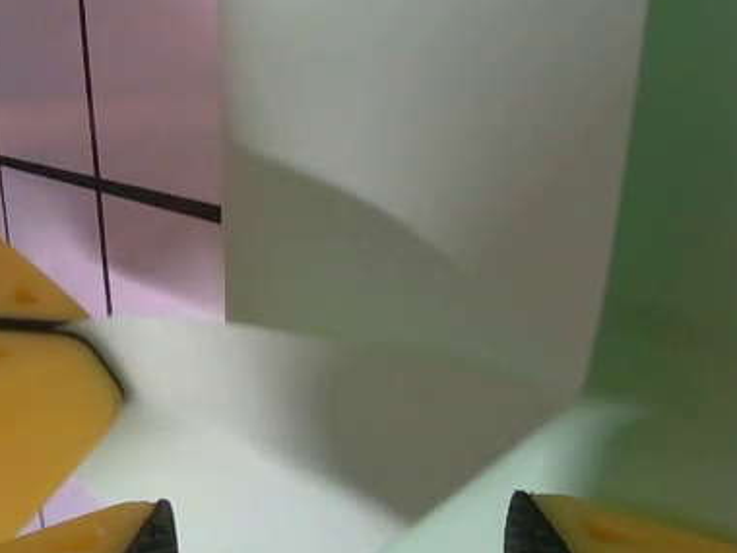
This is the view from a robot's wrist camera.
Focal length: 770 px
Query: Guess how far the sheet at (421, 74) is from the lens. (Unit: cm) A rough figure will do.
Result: 11 centimetres
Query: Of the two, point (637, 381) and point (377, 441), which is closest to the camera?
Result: point (637, 381)
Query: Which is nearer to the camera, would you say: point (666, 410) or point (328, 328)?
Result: point (666, 410)
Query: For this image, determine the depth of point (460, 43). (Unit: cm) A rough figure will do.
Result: 10 centimetres
